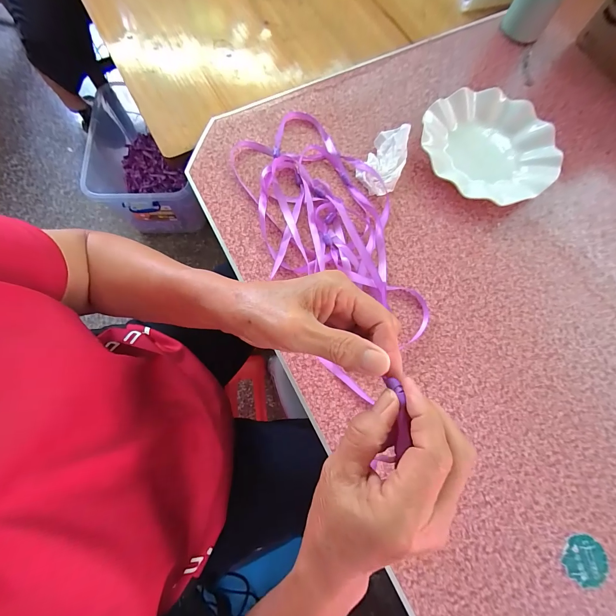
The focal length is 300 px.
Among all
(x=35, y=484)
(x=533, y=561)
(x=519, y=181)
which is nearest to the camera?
(x=35, y=484)

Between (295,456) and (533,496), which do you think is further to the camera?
(295,456)

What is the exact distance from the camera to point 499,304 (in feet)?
1.20

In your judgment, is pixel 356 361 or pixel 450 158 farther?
pixel 450 158

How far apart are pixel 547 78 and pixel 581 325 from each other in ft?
1.28

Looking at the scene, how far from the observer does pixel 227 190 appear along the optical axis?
0.39 meters

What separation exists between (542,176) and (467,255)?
0.485 ft

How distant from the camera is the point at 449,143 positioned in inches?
16.13

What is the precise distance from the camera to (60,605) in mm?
153

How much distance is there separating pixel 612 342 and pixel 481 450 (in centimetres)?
21.5

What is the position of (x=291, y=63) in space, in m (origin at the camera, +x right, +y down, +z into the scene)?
(-0.031, -0.458, 0.559)

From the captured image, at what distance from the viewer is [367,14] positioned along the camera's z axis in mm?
506

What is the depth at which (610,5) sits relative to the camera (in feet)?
1.39

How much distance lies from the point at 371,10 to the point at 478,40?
0.18 metres

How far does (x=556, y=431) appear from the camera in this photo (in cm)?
33.1

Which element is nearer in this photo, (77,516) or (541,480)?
(77,516)

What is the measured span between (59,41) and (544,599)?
61.64 inches

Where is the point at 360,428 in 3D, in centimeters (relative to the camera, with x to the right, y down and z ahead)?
(3.3, 7.4, 18.3)

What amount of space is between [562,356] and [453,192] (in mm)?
242

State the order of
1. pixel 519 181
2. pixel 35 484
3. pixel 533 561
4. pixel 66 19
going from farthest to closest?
pixel 66 19 → pixel 519 181 → pixel 533 561 → pixel 35 484

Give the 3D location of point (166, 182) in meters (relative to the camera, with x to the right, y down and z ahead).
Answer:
(-0.514, -0.455, 1.081)

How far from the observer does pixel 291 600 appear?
0.20m

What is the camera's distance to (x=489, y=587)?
11.42 inches
